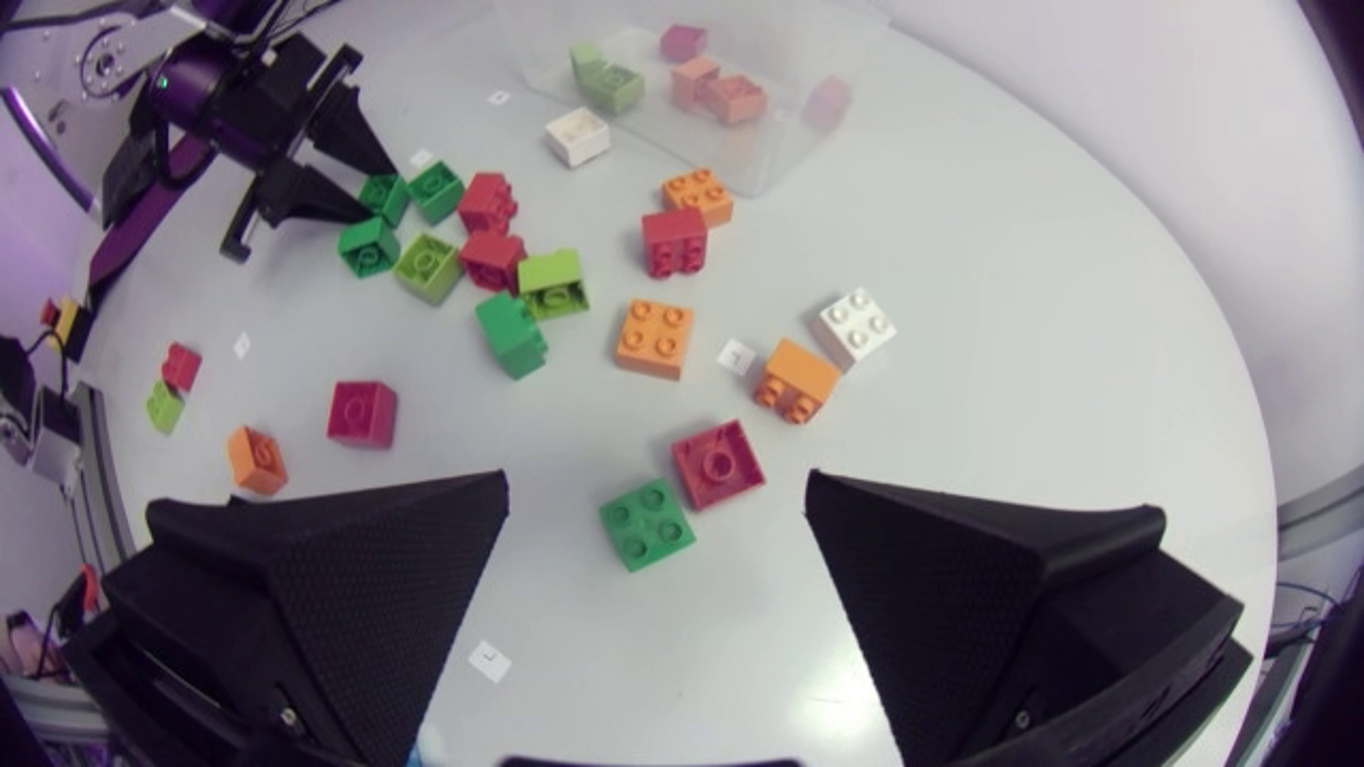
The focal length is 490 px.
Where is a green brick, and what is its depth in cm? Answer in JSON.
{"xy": [644, 525], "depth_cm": 19.5}
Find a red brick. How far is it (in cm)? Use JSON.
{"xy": [719, 463], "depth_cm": 21.1}
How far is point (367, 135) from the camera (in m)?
0.26
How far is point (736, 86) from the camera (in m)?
0.21
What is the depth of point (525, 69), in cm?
32.6
